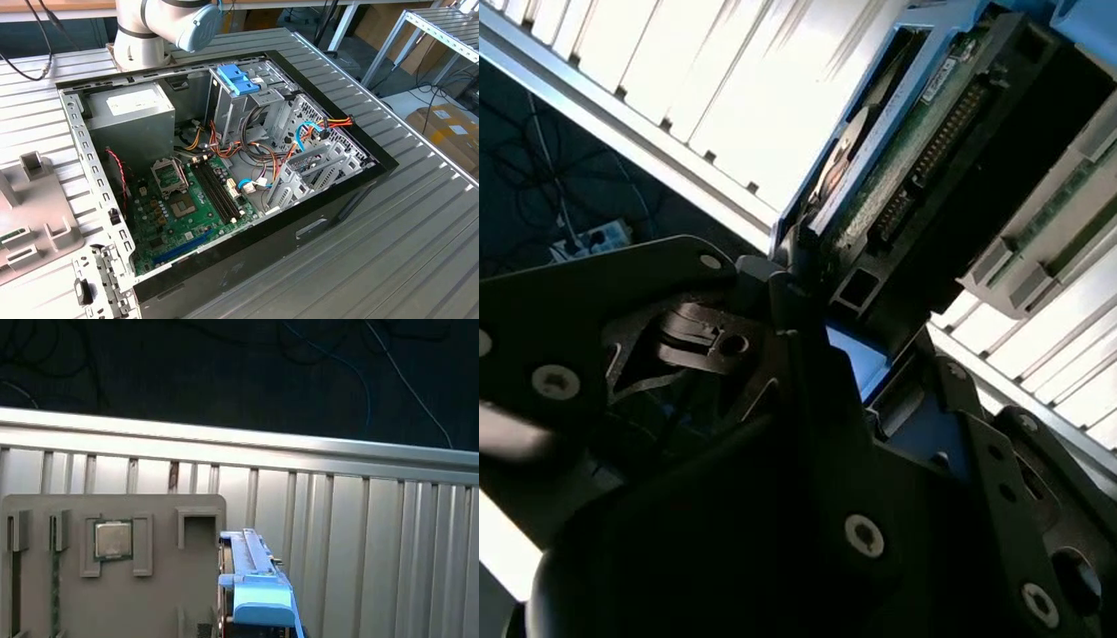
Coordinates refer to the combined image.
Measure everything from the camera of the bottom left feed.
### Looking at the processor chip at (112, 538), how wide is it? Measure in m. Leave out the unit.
0.033

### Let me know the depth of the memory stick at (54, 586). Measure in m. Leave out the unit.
0.383

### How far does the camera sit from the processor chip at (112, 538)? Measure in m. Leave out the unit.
0.386

